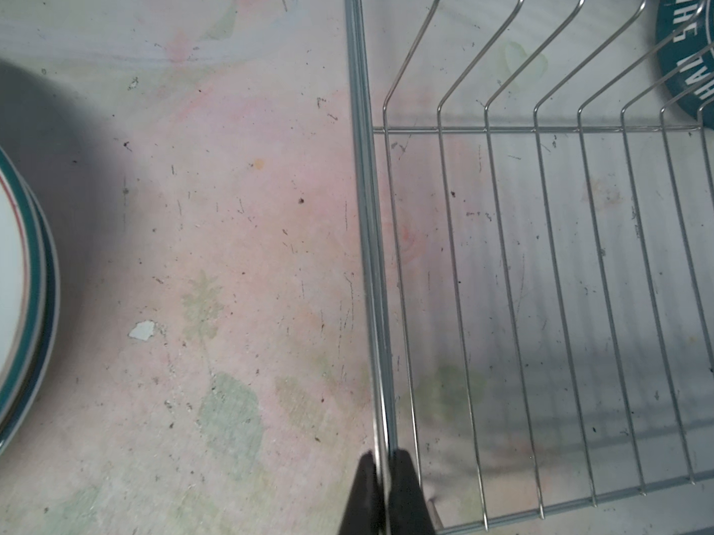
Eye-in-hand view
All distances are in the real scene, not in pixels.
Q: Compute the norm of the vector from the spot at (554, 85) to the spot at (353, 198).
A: 164 mm
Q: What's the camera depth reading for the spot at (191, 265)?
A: 196 mm
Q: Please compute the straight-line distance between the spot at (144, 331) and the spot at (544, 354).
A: 228 mm
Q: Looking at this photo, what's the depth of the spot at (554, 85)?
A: 232 mm
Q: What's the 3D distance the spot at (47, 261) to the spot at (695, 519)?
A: 385 mm
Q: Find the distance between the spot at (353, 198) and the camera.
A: 209 mm
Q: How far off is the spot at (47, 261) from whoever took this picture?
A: 177 mm
